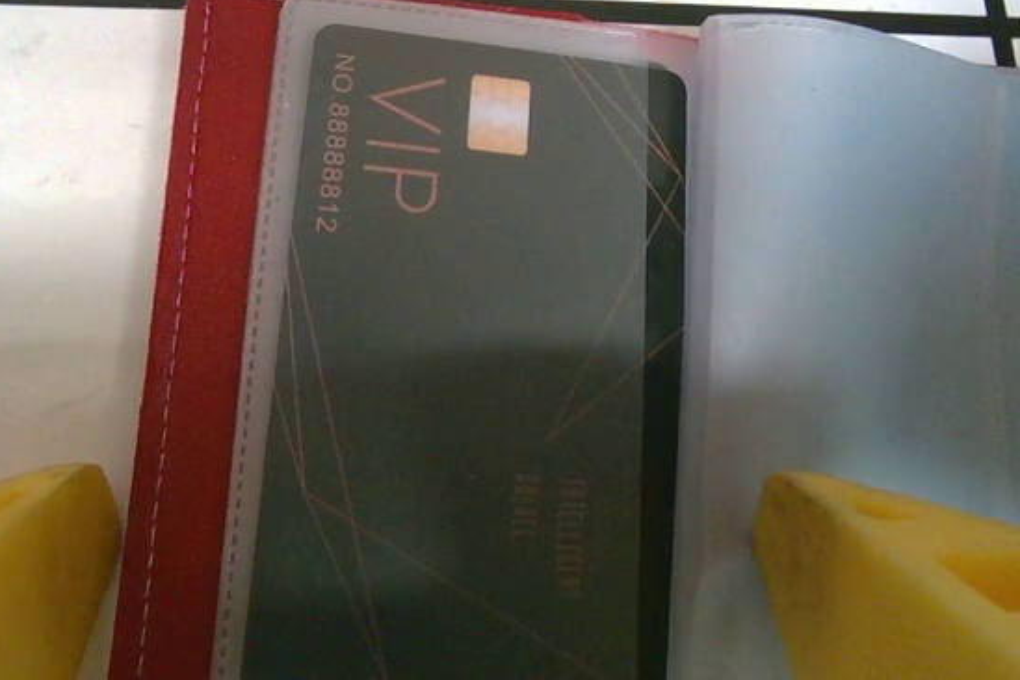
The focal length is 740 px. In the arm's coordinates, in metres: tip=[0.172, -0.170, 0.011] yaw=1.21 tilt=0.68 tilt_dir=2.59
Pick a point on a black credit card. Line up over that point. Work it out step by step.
Black credit card: at (472, 446)
Going straight down, the gripper lands at: (433, 506)
Error right in the picture ≈ 0.004 m
Error up in the picture ≈ 0.008 m
Picture right, in the arm's axes = (cos(yaw), sin(yaw)) = (cos(1.21), sin(1.21)) = (0.353, 0.936)
Picture up, in the arm's axes = (-sin(yaw), cos(yaw)) = (-0.936, 0.353)
Move = error right × picture right + error up × picture up = 0.004 × (0.353, 0.936) + 0.008 × (-0.936, 0.353) = (-0.006, 0.007) m
Target = tip + move = (0.172, -0.170) + (-0.006, 0.007) = (0.166, -0.163) m
Length of the move = √((-0.006)² + 0.007²) = 0.009 m
Lined up to begin with (within 0.02 m)? 0.009 < 0.02, so yes
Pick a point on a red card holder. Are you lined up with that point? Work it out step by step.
Red card holder: at (168, 604)
Going straight down, the gripper lands at: (433, 506)
Error right in the picture ≈ -0.033 m
Error up in the picture ≈ -0.010 m
Picture right, in the arm's axes = (cos(yaw), sin(yaw)) = (cos(1.21), sin(1.21)) = (0.353, 0.936)
Picture up, in the arm's axes = (-sin(yaw), cos(yaw)) = (-0.936, 0.353)
Move = error right × picture right + error up × picture up = -0.033 × (0.353, 0.936) + (-0.010) × (-0.936, 0.353) = (-0.002, -0.034) m
Target = tip + move = (0.172, -0.170) + (-0.002, -0.034) = (0.170, -0.204) m
Length of the move = √((-0.002)² + (-0.034)²) = 0.034 m
Lined up (within 0.02 m)? 0.034 ≥ 0.02, so no
